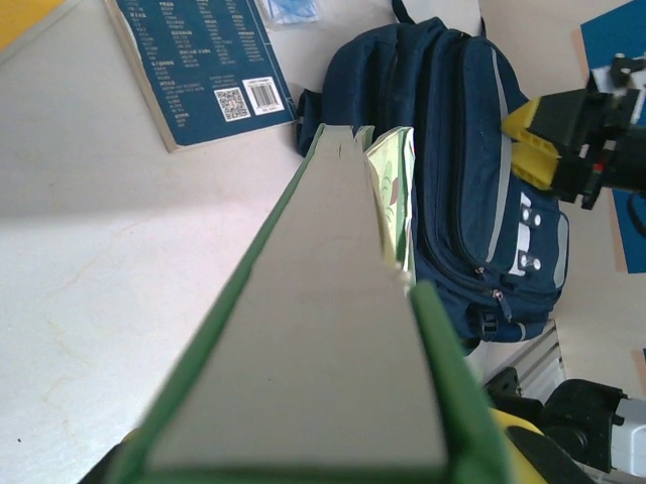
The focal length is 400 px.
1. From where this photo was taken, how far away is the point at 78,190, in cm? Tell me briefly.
Seen from the camera, the point at 78,190 lies at a depth of 23.5 cm.
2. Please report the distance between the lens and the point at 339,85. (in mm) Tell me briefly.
The estimated depth of the point at 339,85 from the camera is 338 mm.
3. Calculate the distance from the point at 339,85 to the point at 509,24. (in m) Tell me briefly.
The estimated distance from the point at 509,24 to the point at 339,85 is 0.567 m.
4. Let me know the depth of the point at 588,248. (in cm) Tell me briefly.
In camera coordinates, the point at 588,248 has a depth of 67.8 cm.
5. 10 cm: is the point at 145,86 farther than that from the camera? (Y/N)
Y.
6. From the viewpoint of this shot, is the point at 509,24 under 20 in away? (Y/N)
N.
